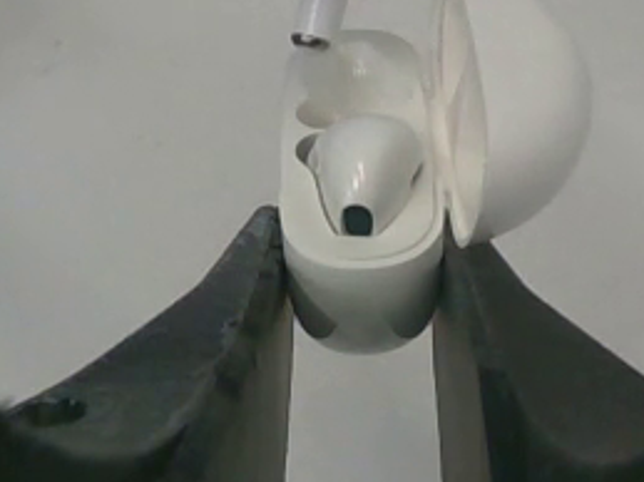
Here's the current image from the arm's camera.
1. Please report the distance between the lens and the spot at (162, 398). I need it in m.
0.082 metres
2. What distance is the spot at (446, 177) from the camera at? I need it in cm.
11.9 centimetres
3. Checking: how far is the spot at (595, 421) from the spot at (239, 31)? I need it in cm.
42.8 centimetres
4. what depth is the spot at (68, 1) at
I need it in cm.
52.2 centimetres
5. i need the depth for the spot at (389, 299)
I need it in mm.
118 millimetres
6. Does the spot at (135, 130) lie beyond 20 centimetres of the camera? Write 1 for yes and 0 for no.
1
